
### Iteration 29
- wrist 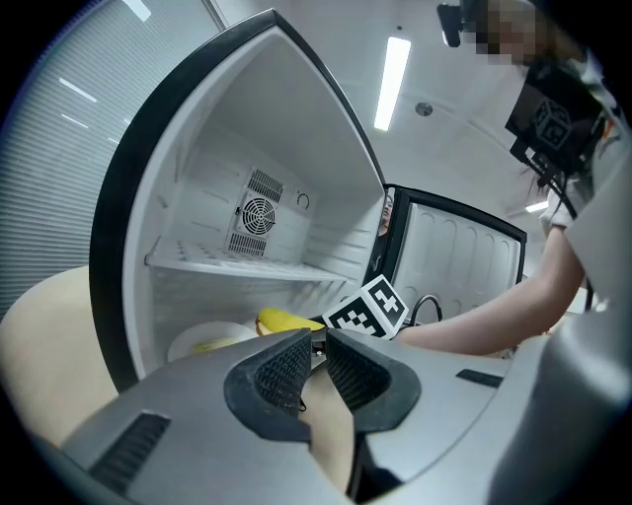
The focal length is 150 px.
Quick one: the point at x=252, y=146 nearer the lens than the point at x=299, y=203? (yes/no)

yes

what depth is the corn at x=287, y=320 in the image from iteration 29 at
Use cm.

26.9


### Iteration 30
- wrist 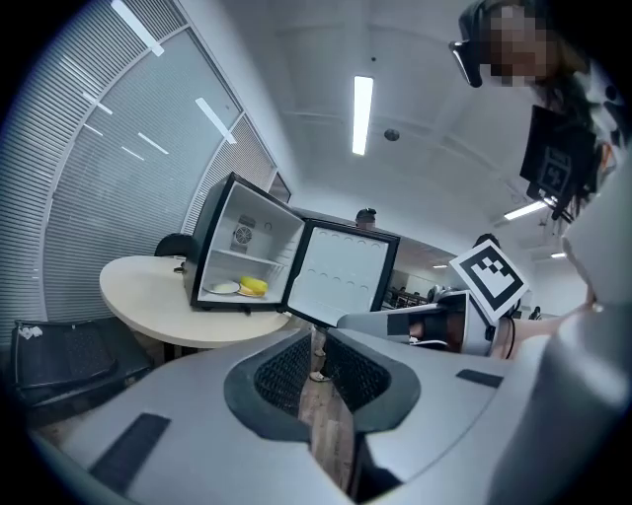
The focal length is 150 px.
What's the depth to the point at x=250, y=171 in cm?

182.2

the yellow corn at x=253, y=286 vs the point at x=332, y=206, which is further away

point at x=332, y=206

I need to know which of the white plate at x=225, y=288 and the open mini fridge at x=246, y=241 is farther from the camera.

open mini fridge

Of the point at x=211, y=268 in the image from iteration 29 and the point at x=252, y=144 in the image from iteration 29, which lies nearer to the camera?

point at x=211, y=268 in the image from iteration 29

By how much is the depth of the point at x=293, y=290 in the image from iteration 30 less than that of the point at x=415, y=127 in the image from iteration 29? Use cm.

139.4

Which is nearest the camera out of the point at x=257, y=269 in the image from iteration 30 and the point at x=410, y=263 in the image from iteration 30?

point at x=257, y=269 in the image from iteration 30

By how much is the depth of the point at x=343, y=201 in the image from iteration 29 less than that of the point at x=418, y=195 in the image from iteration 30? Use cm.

241.3

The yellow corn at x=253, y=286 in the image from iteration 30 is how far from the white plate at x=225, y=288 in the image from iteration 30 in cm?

12.0

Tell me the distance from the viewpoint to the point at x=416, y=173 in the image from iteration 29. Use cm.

237.5

